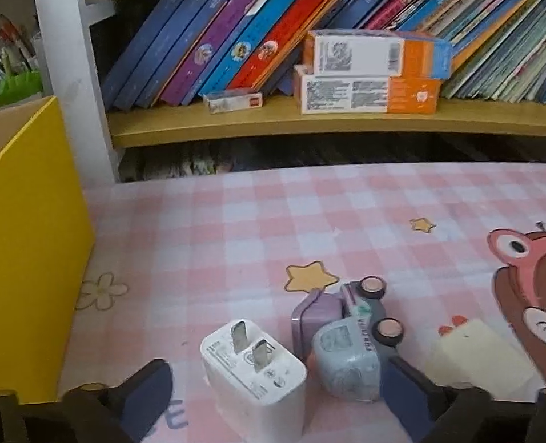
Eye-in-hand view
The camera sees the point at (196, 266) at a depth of 0.290 meters.
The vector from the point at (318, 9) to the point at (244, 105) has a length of 0.125 meters.
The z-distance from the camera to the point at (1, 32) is 0.463 meters.
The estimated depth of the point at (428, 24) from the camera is 0.420 meters.
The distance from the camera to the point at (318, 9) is 0.388 meters.
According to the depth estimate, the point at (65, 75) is 0.330 meters from the camera.
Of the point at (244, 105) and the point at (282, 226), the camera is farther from the point at (244, 105).
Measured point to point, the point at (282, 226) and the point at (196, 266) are 0.075 meters apart.
